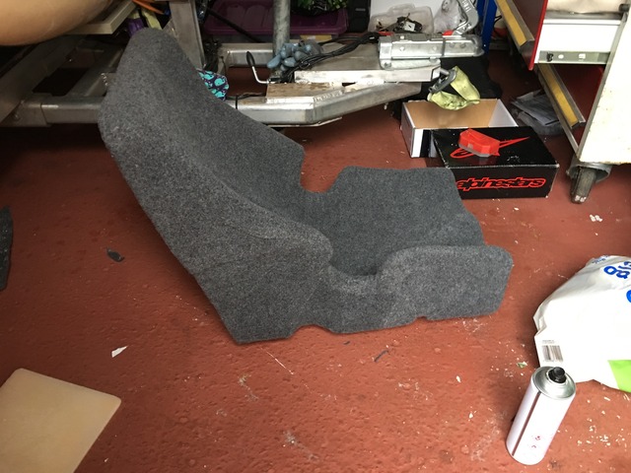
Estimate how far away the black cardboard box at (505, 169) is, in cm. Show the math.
Edge pixels: (440, 165), (556, 161)
True size ≈ 36.3 cm
Size in the image = √((556 - 440)² + (165 - 161)²) = 116 px
Focal length ≈ 530 px
Depth = focal length × true size / size in the image = 530 × 36.3 / 116 = 165.9 cm
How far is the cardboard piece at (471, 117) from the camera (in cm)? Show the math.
Edge pixels: (400, 127), (517, 125)
True size ≈ 40.9 cm
Size in the image = √((517 - 400)² + (127 - 125)²) = 117 px
Depth = focal length × true size / size in the image = 530 × 40.9 / 117 = 185.3 cm
